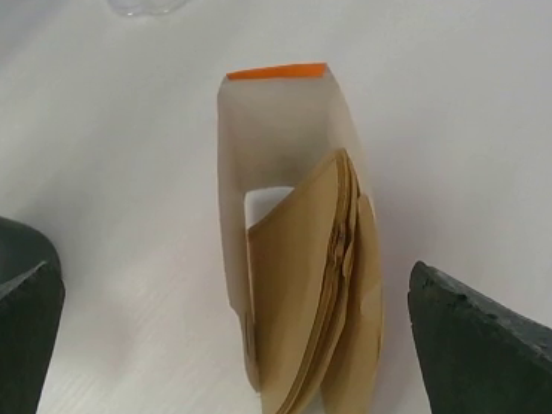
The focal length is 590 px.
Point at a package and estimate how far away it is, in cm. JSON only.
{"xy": [304, 270], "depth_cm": 29.9}
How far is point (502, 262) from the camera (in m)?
0.343
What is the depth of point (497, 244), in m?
0.347
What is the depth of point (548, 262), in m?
0.337
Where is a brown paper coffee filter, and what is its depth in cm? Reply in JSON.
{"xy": [347, 384], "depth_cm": 29.4}
